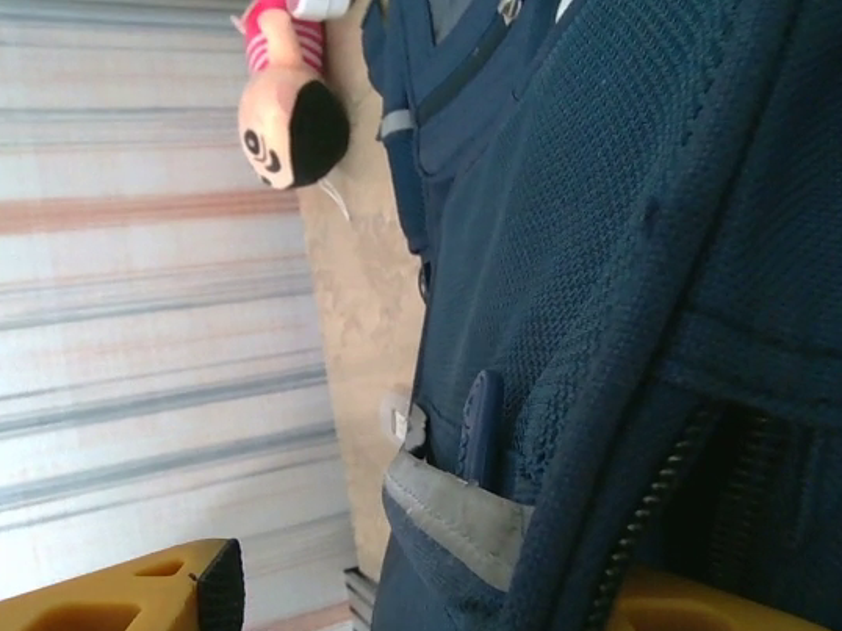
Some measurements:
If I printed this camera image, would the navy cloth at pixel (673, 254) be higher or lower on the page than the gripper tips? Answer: higher
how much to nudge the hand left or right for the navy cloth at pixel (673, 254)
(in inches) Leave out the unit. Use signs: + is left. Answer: -1.2
